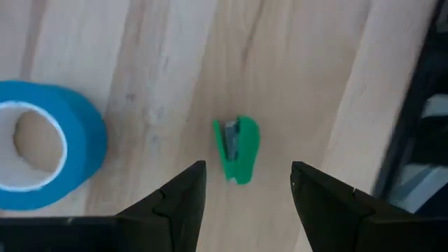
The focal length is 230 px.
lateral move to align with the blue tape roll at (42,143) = 12 cm left
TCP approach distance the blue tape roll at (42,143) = 2 cm
